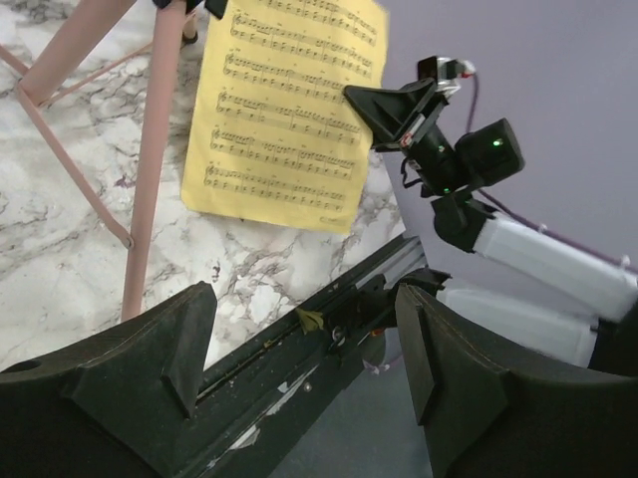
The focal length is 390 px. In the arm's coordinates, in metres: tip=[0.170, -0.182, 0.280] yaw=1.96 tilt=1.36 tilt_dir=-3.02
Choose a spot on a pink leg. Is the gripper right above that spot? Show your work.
Pink leg: pixel (92, 20)
Going straight down, the gripper lands at: (49, 341)
Offset right in the picture: about -0.066 m, after correcting for the viewing angle (in raw pixels, the point is right of the landing spot)
Offset up in the picture: about 0.164 m
Picture right, in the arm's axes = (cos(yaw), sin(yaw)) = (cos(1.96), sin(1.96)) = (-0.379, 0.925)
Picture up, in the arm's axes = (-sin(yaw), cos(yaw)) = (-0.925, -0.379)
Move = offset right * picture right + offset up * picture up = -0.066 * (-0.379, 0.925) + 0.164 * (-0.925, -0.379) = (-0.127, -0.123) m
Target = tip + move = (0.170, -0.182) + (-0.127, -0.123) = (0.043, -0.305) m
Length of the move = sqrt((-0.127)^2 + (-0.123)^2) = 0.177 m
Lined up (within 0.02 m)? 0.177 >= 0.02, so no
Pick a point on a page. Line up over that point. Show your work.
Page: pixel (280, 143)
Going straight down, the gripper lands at: (49, 341)
Offset right in the picture: about 0.148 m
Offset up in the picture: about 0.220 m
Picture right, in the arm's axes = (cos(yaw), sin(yaw)) = (cos(1.96), sin(1.96)) = (-0.379, 0.925)
Picture up, in the arm's axes = (-sin(yaw), cos(yaw)) = (-0.925, -0.379)
Move = offset right * picture right + offset up * picture up = 0.148 * (-0.379, 0.925) + 0.220 * (-0.925, -0.379) = (-0.260, 0.054) m
Target = tip + move = (0.170, -0.182) + (-0.260, 0.054) = (-0.090, -0.128) m
Length of the move = sqrt((-0.260)^2 + 0.054^2) = 0.266 m
Already lined up (within 0.02 m)? 0.266 >= 0.02, so no
